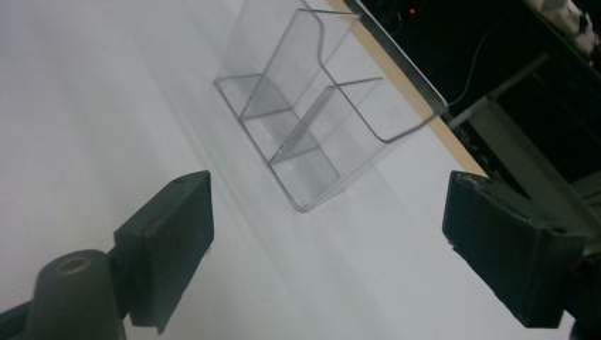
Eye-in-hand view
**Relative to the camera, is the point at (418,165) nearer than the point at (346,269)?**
no

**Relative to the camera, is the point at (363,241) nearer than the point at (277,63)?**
no

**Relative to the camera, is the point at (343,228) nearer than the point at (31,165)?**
no

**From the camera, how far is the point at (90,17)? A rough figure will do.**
219 mm

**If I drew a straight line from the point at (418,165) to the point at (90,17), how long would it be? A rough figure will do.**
314 mm

